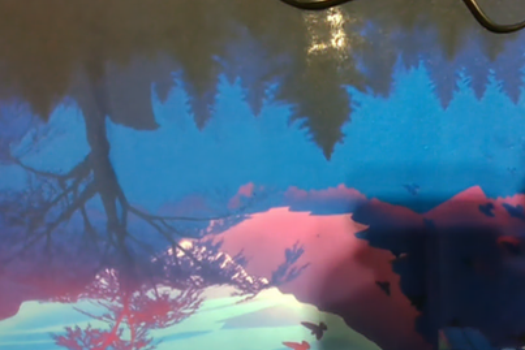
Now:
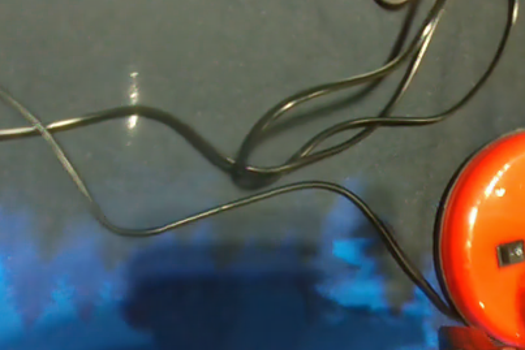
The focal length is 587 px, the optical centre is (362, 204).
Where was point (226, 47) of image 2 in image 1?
out of view
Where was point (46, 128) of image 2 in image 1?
out of view
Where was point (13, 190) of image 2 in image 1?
[423, 12]
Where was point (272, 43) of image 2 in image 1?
out of view
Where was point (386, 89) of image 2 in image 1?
out of view
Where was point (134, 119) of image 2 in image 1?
out of view
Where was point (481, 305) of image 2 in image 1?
out of view
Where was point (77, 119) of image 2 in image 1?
out of view
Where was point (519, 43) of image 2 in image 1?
out of view
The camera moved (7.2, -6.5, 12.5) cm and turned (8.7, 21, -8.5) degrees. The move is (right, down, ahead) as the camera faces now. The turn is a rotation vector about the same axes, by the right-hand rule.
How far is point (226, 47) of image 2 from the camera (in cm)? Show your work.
Match in image 1: out of view, so can't triangulate
Depth ≈ 31.1 cm
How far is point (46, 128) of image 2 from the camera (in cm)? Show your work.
Match in image 1: out of view, so can't triangulate
Depth ≈ 28.3 cm
